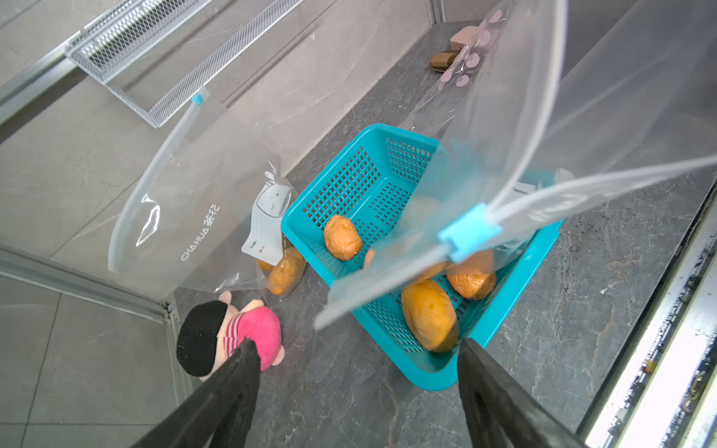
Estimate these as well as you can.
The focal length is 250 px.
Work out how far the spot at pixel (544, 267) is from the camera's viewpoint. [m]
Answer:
0.330
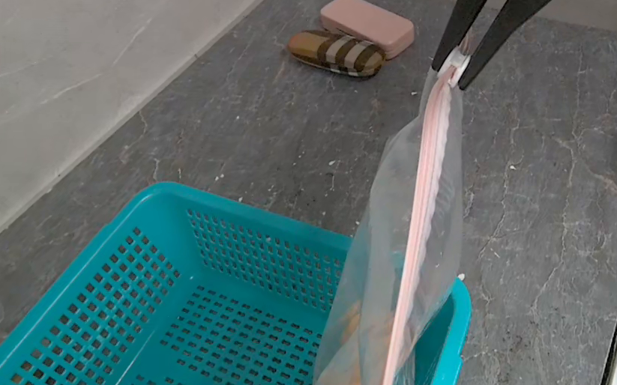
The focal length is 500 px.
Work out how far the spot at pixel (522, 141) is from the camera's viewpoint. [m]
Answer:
0.597
